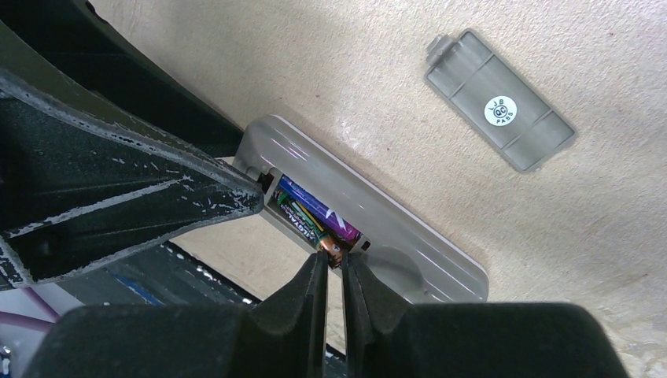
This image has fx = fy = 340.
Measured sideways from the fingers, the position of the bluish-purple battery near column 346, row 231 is 0.5 cm right.
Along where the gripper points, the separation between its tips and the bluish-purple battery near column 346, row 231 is 1.0 cm.
